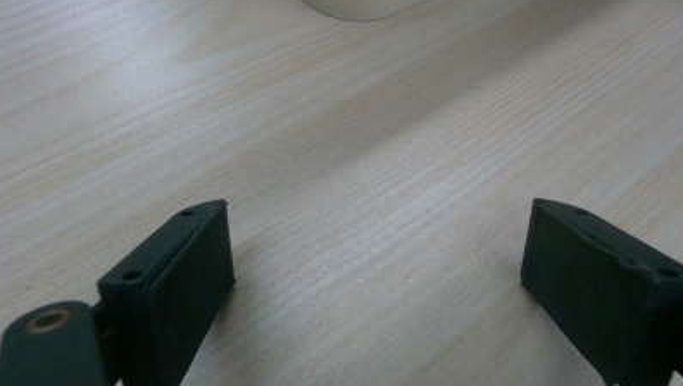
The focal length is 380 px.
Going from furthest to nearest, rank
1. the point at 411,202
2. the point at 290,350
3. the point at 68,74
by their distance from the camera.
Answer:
the point at 68,74 > the point at 411,202 > the point at 290,350

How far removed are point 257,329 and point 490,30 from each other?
0.144m

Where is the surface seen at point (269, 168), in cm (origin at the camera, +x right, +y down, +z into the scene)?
(-2.3, -0.8, 12.1)

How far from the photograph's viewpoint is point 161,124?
0.428 feet

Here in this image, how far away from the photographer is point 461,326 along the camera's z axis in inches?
3.82

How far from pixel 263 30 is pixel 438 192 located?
9.9cm

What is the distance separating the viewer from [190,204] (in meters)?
0.115

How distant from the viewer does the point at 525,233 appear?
0.110m

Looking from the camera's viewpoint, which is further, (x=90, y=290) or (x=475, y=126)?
(x=475, y=126)

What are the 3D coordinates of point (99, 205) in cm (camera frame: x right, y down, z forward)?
(-7.4, 0.4, 11.5)

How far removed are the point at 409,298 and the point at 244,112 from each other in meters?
0.084

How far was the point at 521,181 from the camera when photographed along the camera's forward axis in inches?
4.67

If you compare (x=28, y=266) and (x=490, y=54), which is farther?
(x=490, y=54)

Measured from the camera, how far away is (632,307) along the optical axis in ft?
0.195

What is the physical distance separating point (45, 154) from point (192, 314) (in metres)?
0.094

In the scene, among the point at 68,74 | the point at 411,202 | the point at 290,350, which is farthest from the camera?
the point at 68,74

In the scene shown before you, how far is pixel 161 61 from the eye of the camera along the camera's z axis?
14.6 centimetres

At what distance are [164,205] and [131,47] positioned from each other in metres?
0.076

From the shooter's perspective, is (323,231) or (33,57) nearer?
(323,231)

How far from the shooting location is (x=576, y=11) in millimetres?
160

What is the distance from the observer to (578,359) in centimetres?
9.3

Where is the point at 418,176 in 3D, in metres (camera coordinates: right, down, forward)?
(0.025, -0.005, 0.120)

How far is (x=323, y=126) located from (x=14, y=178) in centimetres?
9.9
